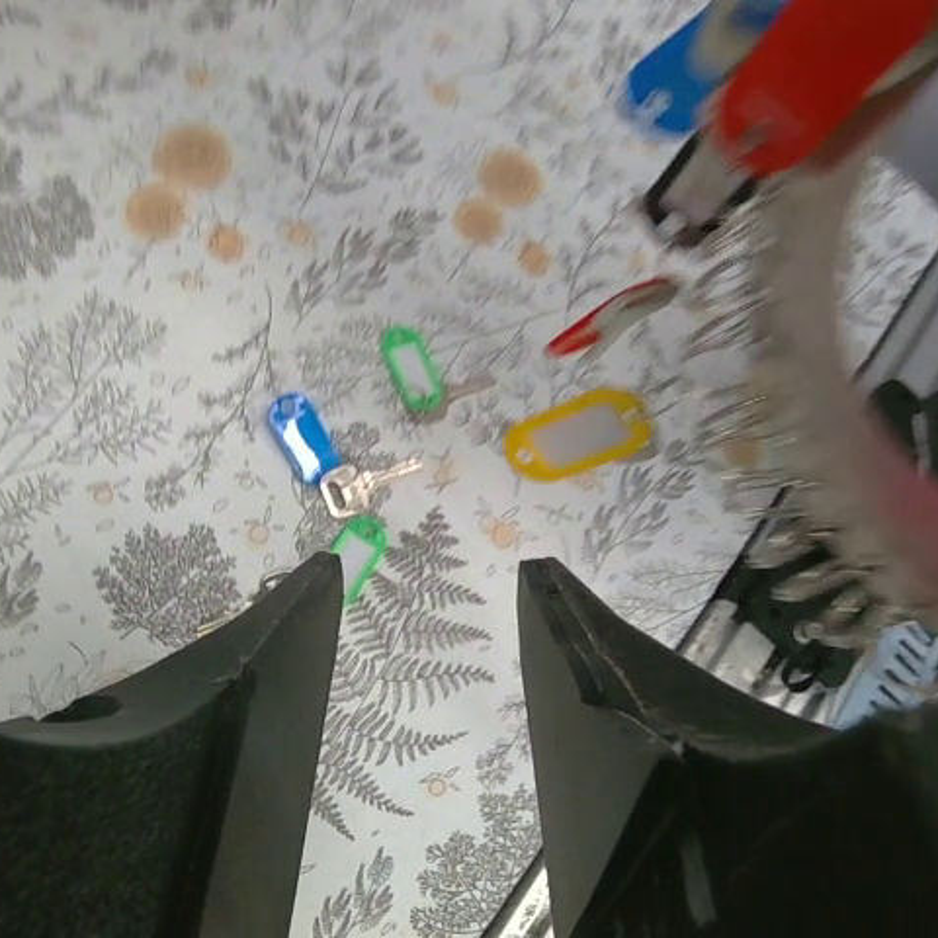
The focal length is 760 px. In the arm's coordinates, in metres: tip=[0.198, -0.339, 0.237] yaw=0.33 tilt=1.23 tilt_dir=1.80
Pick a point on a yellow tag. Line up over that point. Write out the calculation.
Yellow tag: pixel (598, 428)
Going straight down, the gripper lands at: (299, 672)
Offset right in the picture ≈ 0.155 m
Offset up in the picture ≈ 0.136 m
Picture right, in the arm's axes = (cos(yaw), sin(yaw)) = (cos(0.33), sin(0.33)) = (0.946, 0.324)
Picture up, in the arm's axes = (-sin(yaw), cos(yaw)) = (-0.324, 0.946)
Move = offset right × picture right + offset up × picture up = 0.155 × (0.946, 0.324) + 0.136 × (-0.324, 0.946) = (0.103, 0.179) m
Target = tip + move = (0.198, -0.339) + (0.103, 0.179) = (0.301, -0.160) m
Distance to move = √(0.103² + 0.179²) = 0.207 m
Lined up to begin with (within 0.02 m)? 0.207 ≥ 0.02, so no
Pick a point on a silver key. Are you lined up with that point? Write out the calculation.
Silver key: pixel (346, 487)
Going straight down, the gripper lands at: (299, 672)
Offset right in the picture ≈ 0.017 m
Offset up in the picture ≈ 0.089 m
Picture right, in the arm's axes = (cos(yaw), sin(yaw)) = (cos(0.33), sin(0.33)) = (0.946, 0.324)
Picture up, in the arm's axes = (-sin(yaw), cos(yaw)) = (-0.324, 0.946)
Move = offset right × picture right + offset up × picture up = 0.017 × (0.946, 0.324) + 0.089 × (-0.324, 0.946) = (-0.013, 0.090) m
Target = tip + move = (0.198, -0.339) + (-0.013, 0.090) = (0.185, -0.249) m
Distance to move = √((-0.013)² + 0.090²) = 0.091 m
Lined up (within 0.02 m)? 0.091 ≥ 0.02, so no
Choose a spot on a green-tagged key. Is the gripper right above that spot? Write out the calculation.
Green-tagged key: pixel (411, 366)
Going straight down, the gripper lands at: (299, 672)
Offset right in the picture ≈ 0.048 m
Offset up in the picture ≈ 0.158 m
Picture right, in the arm's axes = (cos(yaw), sin(yaw)) = (cos(0.33), sin(0.33)) = (0.946, 0.324)
Picture up, in the arm's axes = (-sin(yaw), cos(yaw)) = (-0.324, 0.946)
Move = offset right × picture right + offset up × picture up = 0.048 × (0.946, 0.324) + 0.158 × (-0.324, 0.946) = (-0.006, 0.165) m
Target = tip + move = (0.198, -0.339) + (-0.006, 0.165) = (0.192, -0.174) m
Distance to move = √((-0.006)² + 0.165²) = 0.165 m
Lined up (within 0.02 m)? 0.165 ≥ 0.02, so no
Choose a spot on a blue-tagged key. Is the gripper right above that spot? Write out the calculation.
Blue-tagged key: pixel (303, 438)
Going straight down, the gripper lands at: (299, 672)
Offset right in the picture ≈ -0.006 m
Offset up in the picture ≈ 0.110 m
Picture right, in the arm's axes = (cos(yaw), sin(yaw)) = (cos(0.33), sin(0.33)) = (0.946, 0.324)
Picture up, in the arm's axes = (-sin(yaw), cos(yaw)) = (-0.324, 0.946)
Move = offset right × picture right + offset up × picture up = -0.006 × (0.946, 0.324) + 0.110 × (-0.324, 0.946) = (-0.041, 0.102) m
Target = tip + move = (0.198, -0.339) + (-0.041, 0.102) = (0.157, -0.237) m
Distance to move = √((-0.041)² + 0.102²) = 0.110 m
Lined up (within 0.02 m)? 0.110 ≥ 0.02, so no
